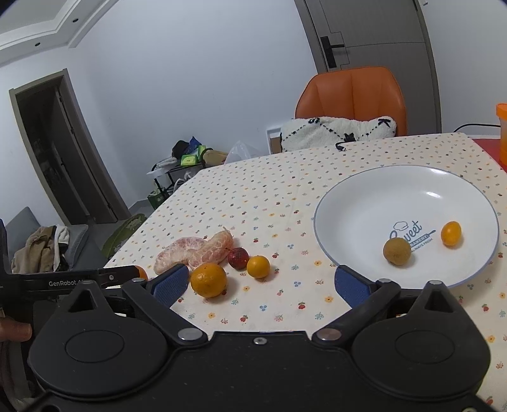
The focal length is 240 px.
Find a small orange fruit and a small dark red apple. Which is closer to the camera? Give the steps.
Small orange fruit: pixel (257, 266), depth ≈ 24.2 cm
Small dark red apple: pixel (238, 256), depth ≈ 26.7 cm
Comparison: 24.2 < 26.7
Closer to the camera: small orange fruit
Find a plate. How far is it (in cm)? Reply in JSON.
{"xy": [409, 202], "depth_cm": 25.8}
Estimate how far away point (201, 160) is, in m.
1.867
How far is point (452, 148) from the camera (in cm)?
34.6
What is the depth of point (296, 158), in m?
0.514
